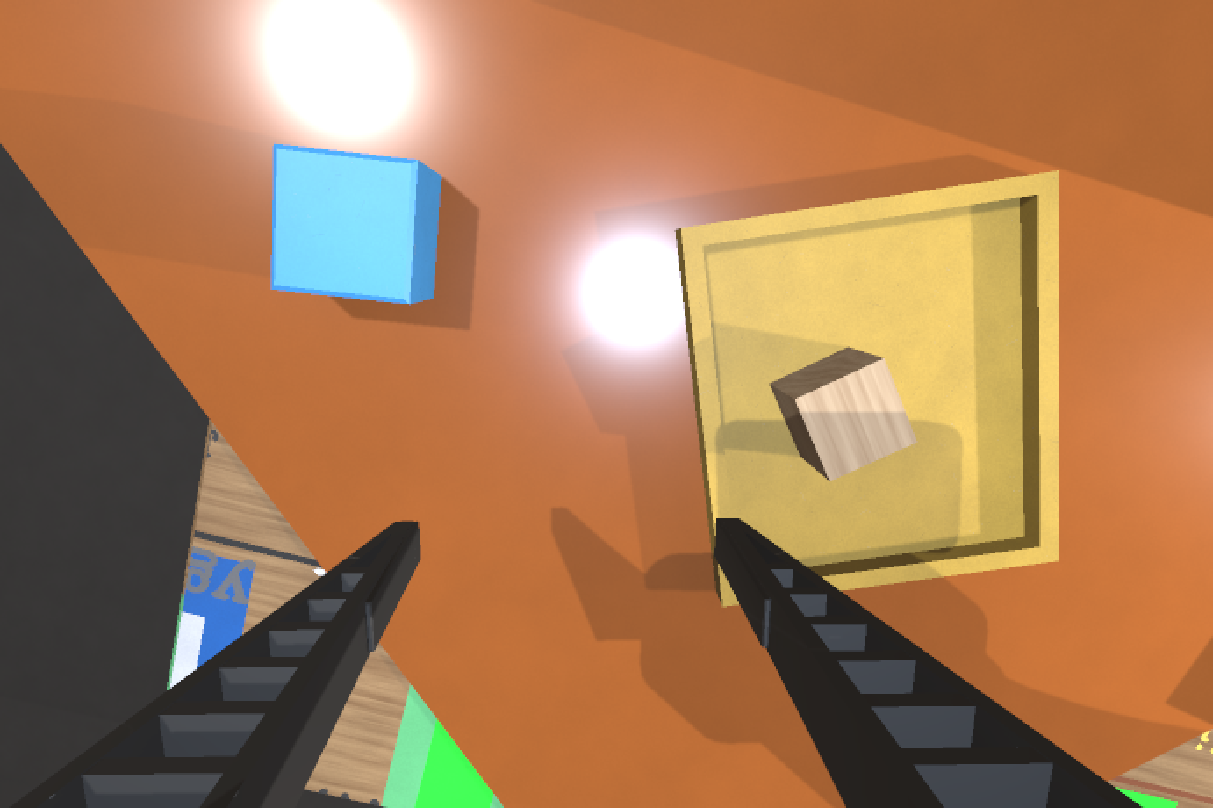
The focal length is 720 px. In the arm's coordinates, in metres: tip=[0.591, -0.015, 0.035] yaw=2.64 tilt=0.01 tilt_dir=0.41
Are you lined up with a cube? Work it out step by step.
Cube: at (843, 411)
Going straight down, the gripper lands at: (568, 435)
Gap right in the picture: about 0.085 m
Gap up in the picture: about 0.016 m
Picture right, in the arm's axes = (cos(yaw), sin(yaw)) = (cos(2.64), sin(2.64)) = (-0.877, 0.481)
Picture up, in the arm's axes = (-sin(yaw), cos(yaw)) = (-0.481, -0.877)
Move = gap right * picture right + gap up * picture up = 0.085 * (-0.877, 0.481) + 0.016 * (-0.481, -0.877) = (-0.082, 0.027) m
Goal = tip + move = (0.591, -0.015) + (-0.082, 0.027) = (0.509, 0.012) m
Distance to move = sqrt((-0.082)^2 + 0.027^2) = 0.086 m
Lined up (within 0.02 m)? 0.086 >= 0.02, so no
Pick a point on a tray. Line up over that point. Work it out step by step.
Tray: at (943, 350)
Going straight down, the gripper lands at: (568, 435)
Gap right in the picture: about 0.129 m
Gap up in the picture: about 0.031 m
Picture right, in the arm's axes = (cos(yaw), sin(yaw)) = (cos(2.64), sin(2.64)) = (-0.877, 0.481)
Picture up, in the arm's axes = (-sin(yaw), cos(yaw)) = (-0.481, -0.877)
Move = gap right * picture right + gap up * picture up = 0.129 * (-0.877, 0.481) + 0.031 * (-0.481, -0.877) = (-0.128, 0.035) m
Goal = tip + move = (0.591, -0.015) + (-0.128, 0.035) = (0.463, 0.020) m
Distance to move = sqrt((-0.128)^2 + 0.035^2) = 0.133 m
Already lined up (within 0.02 m)? 0.133 >= 0.02, so no
